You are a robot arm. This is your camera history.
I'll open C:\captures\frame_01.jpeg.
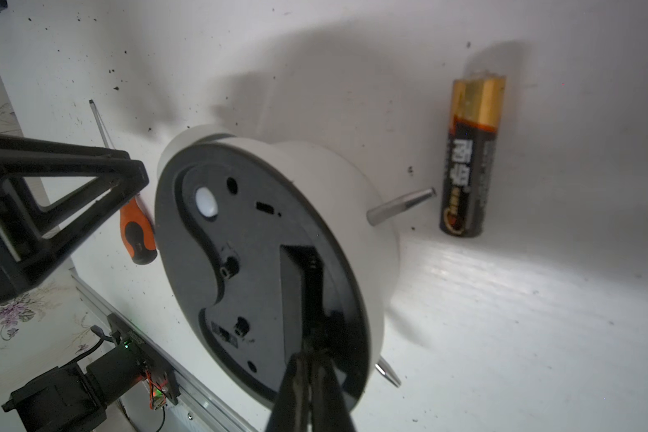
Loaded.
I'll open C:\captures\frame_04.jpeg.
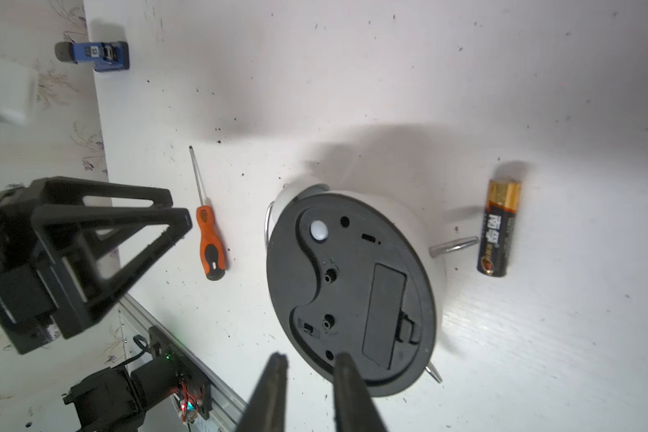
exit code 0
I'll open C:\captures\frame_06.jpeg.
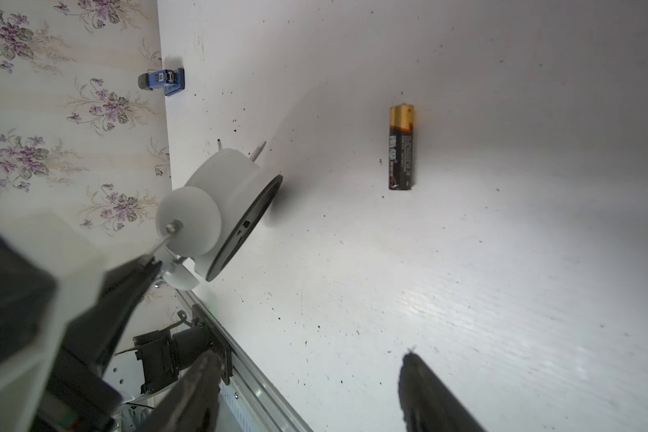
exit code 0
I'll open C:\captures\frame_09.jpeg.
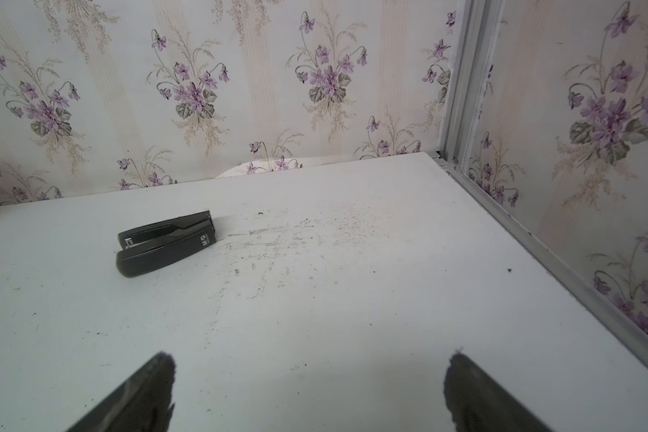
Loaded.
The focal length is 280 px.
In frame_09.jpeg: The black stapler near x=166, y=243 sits 26.0 cm from the gripper's fingertips.
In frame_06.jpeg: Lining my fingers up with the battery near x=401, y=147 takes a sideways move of 5.9 cm right.
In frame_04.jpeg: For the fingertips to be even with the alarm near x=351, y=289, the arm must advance 6.4 cm.
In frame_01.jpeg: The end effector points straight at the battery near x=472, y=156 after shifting 5.2 cm right and 6.2 cm up.
